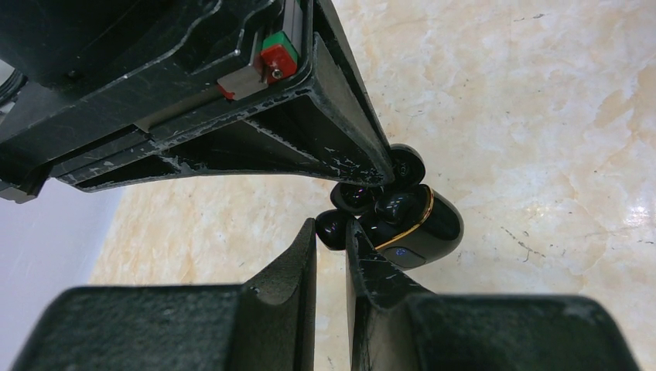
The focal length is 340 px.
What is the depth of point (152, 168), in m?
0.117
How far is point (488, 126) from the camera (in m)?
0.269
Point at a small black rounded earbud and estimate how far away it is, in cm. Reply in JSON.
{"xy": [333, 219], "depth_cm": 14.5}
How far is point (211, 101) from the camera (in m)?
0.084
